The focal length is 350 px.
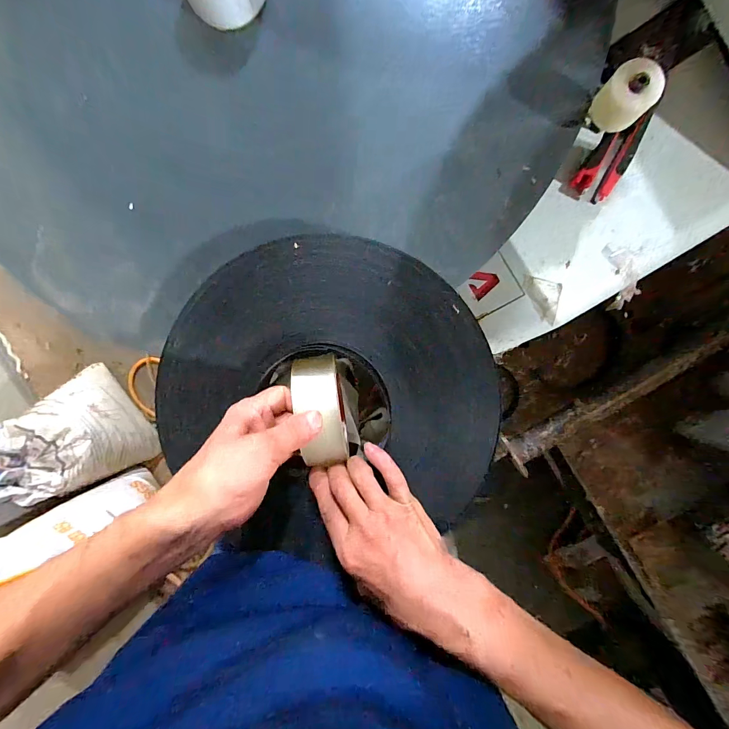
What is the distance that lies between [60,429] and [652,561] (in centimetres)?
164.9

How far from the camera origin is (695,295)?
0.613 metres

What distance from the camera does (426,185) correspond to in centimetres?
34.9

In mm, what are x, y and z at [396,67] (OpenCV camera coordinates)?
(30, -285, 336)

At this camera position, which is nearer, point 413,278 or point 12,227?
point 413,278

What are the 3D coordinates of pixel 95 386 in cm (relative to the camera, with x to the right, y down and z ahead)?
(-97.6, 8.0, 126.8)

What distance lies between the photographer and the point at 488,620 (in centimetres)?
25.9

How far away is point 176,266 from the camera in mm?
375

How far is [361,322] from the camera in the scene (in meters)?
0.331

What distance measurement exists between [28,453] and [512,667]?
4.938 feet

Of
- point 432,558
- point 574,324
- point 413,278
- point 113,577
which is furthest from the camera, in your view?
point 574,324

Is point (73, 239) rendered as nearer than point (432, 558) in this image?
No

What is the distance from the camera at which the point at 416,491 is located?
32.9cm

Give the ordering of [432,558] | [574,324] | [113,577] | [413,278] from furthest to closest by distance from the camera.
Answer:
1. [574,324]
2. [413,278]
3. [432,558]
4. [113,577]

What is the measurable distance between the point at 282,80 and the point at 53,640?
1.636ft

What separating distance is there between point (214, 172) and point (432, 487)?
38.9 centimetres

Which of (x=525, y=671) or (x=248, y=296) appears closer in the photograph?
(x=525, y=671)

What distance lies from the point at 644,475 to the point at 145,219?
926 millimetres

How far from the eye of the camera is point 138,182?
37.0cm

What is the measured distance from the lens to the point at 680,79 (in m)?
0.360

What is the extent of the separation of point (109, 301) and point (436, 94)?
1.311 feet

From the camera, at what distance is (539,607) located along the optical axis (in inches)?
52.61

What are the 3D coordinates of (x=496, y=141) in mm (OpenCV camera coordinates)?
(129, -217, 341)
